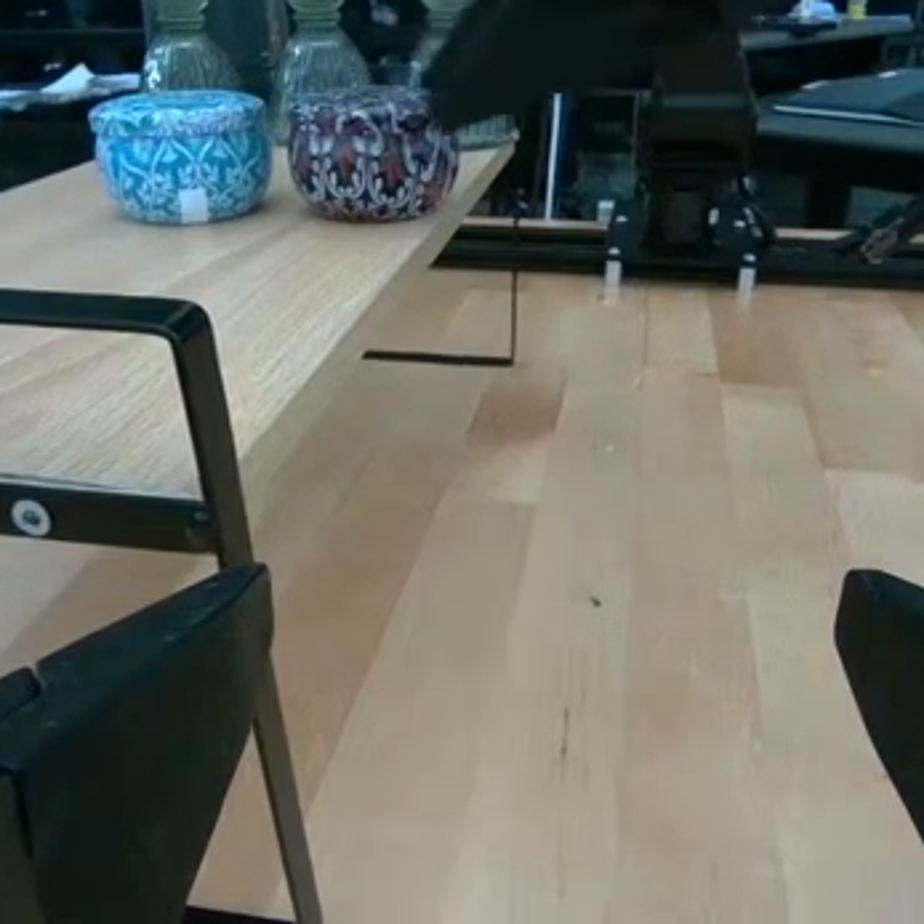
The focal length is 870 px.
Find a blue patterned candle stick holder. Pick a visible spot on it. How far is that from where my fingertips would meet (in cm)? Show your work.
Where the fingertips would meet: pixel (550, 605), depth ≈ 11.0 cm
Blue patterned candle stick holder: pixel (182, 139), depth ≈ 32.0 cm
Ahead = object depth − fingertip depth = 32.0 − 11.0 = 21.0 cm
Right of the fingertips ≈ -11.8 cm
Down from the fingertips ≈ -13.6 cm
Straight-line distance = √(ahead² + right² + down²) = √(21.0² + (-11.8)² + (-13.6)²) = 27.7 cm
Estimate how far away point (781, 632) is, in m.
0.34
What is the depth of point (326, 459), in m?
0.47
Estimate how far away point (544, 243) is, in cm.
75.8
